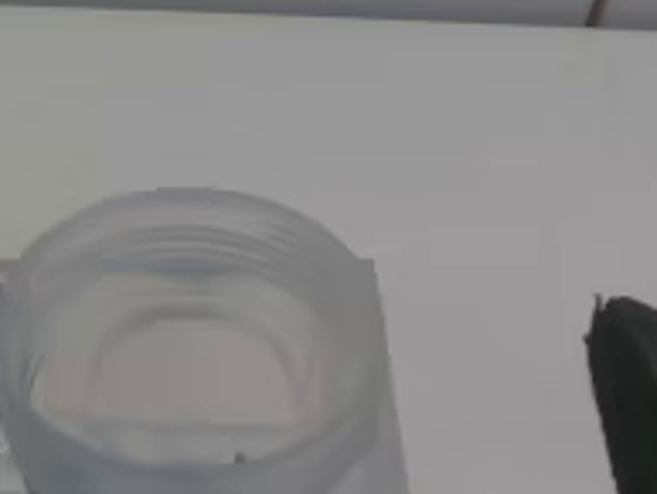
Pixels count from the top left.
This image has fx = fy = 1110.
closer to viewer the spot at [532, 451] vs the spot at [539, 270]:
the spot at [532, 451]
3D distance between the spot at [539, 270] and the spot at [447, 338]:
3.5 cm
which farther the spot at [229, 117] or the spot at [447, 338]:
the spot at [229, 117]
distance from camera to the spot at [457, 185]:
29.8 cm
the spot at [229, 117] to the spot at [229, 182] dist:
2.8 cm
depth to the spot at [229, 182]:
28.7 cm
